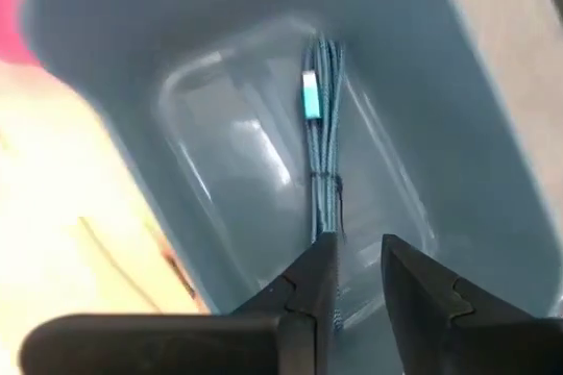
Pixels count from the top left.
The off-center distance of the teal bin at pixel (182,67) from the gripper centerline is 9.1 cm left.
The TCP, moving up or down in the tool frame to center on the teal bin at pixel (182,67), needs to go 5.4 cm up.
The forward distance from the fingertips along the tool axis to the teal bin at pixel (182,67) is 10.2 cm.
